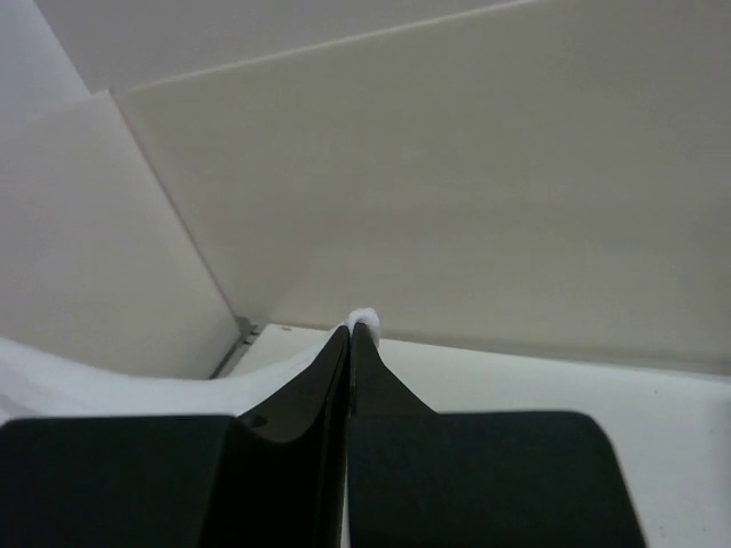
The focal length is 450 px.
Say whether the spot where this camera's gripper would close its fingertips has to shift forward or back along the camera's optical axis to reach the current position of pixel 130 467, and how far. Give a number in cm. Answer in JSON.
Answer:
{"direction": "back", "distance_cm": 11.7}

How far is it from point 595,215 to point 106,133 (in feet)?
2.604

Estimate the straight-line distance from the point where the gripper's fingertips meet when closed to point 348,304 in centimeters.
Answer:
74.4

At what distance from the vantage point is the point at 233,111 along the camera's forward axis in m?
0.690

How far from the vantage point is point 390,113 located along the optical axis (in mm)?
597

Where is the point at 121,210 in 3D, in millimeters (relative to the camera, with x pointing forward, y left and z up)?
(809, 447, 122)

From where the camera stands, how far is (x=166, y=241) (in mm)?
903

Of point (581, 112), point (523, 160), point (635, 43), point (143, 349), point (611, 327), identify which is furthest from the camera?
point (143, 349)

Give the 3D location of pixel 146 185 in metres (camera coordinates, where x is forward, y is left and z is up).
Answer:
(0.853, 0.422, 0.177)

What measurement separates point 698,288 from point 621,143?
241mm

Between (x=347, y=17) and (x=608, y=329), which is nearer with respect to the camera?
(x=347, y=17)

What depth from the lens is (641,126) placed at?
0.495 metres

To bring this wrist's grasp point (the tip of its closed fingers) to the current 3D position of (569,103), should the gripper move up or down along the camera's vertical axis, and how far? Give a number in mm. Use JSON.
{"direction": "up", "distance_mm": 218}

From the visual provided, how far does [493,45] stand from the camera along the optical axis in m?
0.497

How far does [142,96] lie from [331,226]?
0.381 metres

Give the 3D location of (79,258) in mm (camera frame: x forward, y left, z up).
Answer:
(743, 481, 32)

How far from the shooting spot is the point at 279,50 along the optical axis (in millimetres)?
600

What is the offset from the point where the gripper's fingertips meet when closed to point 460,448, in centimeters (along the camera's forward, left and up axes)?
(-11.7, -1.2, 0.7)

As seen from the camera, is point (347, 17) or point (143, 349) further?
point (143, 349)

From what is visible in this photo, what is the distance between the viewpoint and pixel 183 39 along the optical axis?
2.105 feet

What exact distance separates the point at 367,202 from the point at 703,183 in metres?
0.435

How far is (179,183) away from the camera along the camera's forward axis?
84.9cm

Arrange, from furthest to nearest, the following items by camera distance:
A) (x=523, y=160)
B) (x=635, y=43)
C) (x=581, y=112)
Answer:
(x=523, y=160), (x=581, y=112), (x=635, y=43)

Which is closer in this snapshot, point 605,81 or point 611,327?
point 605,81

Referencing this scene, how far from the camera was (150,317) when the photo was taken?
34.62 inches

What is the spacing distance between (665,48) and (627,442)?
0.499m

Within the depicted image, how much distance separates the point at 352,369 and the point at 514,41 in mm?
502
